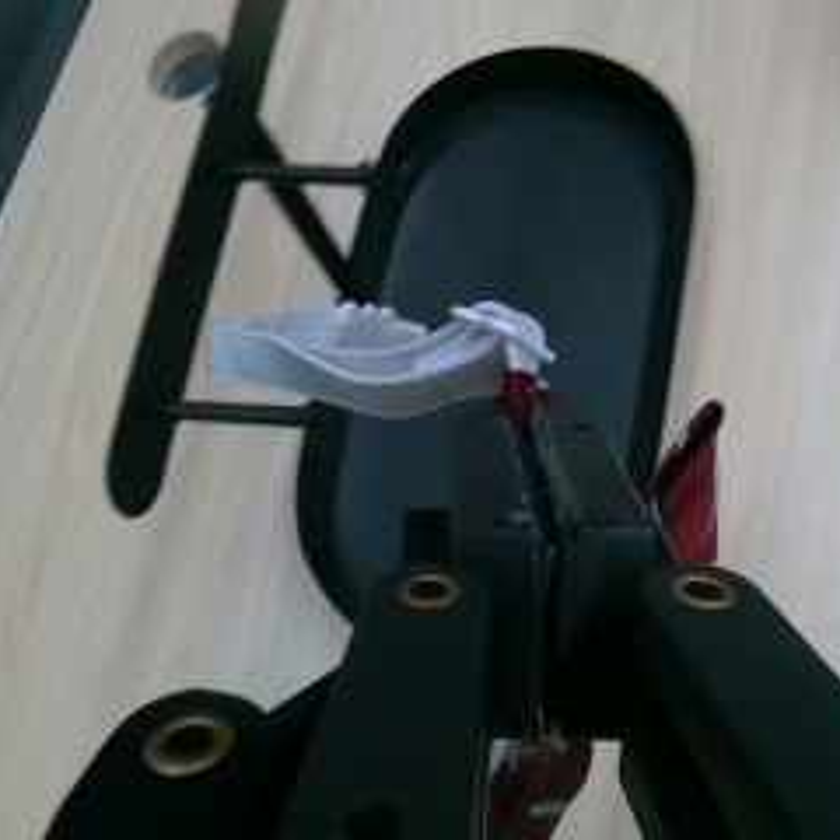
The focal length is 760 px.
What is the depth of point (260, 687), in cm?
34.5
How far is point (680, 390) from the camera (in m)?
0.348
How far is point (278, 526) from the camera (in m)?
0.365
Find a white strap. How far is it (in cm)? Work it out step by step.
Location: (355, 358)
Edges: (378, 308), (381, 413)
Size in pixels = sqrt((381 - 378)**2 + (413 - 308)**2) = 105 px
True size ~ 2.3 cm
Depth = focal length * true size / size in pixels = 760 * 2.3 / 105 = 16.6 cm
